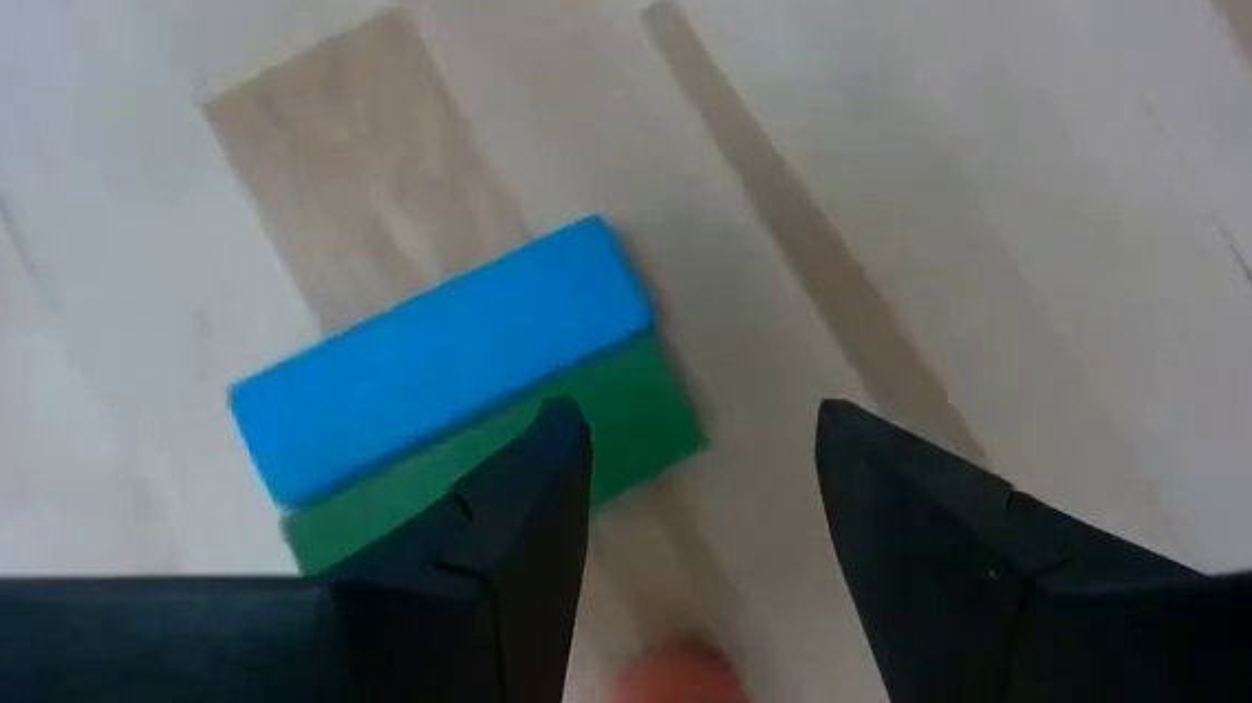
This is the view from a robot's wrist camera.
(1) How far off is the green block at (622, 386) from the blue bar block at (369, 395) in inches? Round it. Say it as you would aloud.
Solution: Two inches
(2) Along its longest axis, how long is the blue bar block at (369, 395) in inches? Round it. Say it as you would aloud.
Solution: Three inches
(3) Please work out how wide the blue bar block at (369, 395) is. (Unit: inches) Round it. Say it as you would aloud.
Solution: One inch
